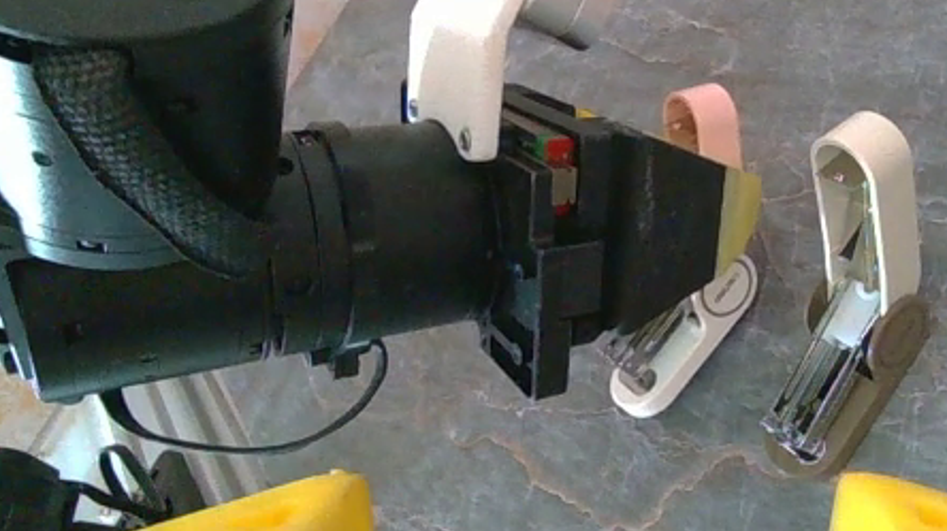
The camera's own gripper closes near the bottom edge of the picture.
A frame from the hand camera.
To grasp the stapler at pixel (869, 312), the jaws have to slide right.
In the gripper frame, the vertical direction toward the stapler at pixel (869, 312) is down.
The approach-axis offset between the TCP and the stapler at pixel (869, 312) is 13.5 centimeters.
